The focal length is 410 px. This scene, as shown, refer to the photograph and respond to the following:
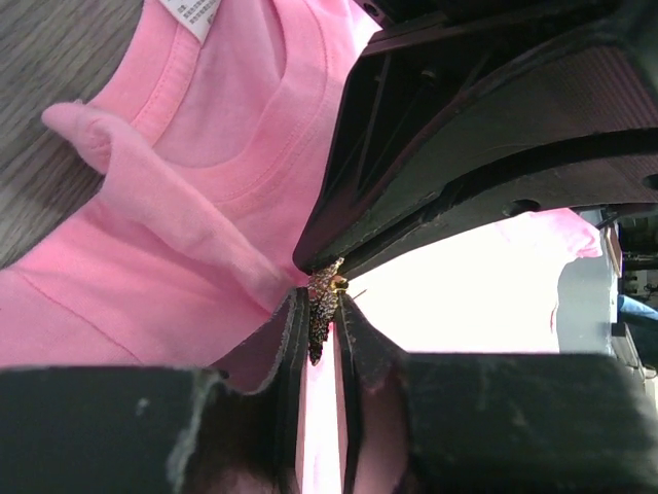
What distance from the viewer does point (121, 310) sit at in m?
0.139

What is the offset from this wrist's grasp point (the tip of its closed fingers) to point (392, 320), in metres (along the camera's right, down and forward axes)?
(0.043, 0.027, 0.108)

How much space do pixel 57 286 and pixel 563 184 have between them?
148 millimetres

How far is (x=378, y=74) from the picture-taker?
0.135m

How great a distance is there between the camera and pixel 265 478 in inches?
2.60

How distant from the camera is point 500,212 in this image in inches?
4.42

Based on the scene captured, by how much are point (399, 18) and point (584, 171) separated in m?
0.075

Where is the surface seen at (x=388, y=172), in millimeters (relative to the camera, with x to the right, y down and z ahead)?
(16, -21, 111)

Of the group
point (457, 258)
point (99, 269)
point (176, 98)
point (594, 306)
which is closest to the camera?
point (99, 269)

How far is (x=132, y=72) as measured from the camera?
0.492 feet

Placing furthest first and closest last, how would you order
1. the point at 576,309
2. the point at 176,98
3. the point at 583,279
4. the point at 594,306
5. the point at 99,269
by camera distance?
the point at 594,306, the point at 583,279, the point at 576,309, the point at 176,98, the point at 99,269

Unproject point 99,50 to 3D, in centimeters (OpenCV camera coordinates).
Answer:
(-8.3, -7.1, 14.3)

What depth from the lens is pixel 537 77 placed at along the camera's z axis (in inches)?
2.77

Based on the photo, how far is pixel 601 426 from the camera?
0.102ft

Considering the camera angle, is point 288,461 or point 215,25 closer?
point 288,461

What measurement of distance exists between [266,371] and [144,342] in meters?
0.088

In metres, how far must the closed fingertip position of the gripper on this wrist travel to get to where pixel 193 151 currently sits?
0.079

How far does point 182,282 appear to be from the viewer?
0.502 feet

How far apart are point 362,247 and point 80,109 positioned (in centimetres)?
9.9

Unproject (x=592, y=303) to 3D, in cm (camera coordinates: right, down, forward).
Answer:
(45.8, 9.4, 69.6)

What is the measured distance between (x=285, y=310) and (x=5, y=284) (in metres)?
0.083

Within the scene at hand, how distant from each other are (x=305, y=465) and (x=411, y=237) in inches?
5.24

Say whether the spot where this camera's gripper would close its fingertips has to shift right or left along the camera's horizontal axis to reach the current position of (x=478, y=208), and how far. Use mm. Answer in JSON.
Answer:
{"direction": "right", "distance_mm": 44}

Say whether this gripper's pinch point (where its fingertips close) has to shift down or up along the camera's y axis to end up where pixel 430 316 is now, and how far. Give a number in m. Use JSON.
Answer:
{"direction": "down", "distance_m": 0.030}

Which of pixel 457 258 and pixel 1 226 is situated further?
pixel 457 258

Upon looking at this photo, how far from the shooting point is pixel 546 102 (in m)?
0.074
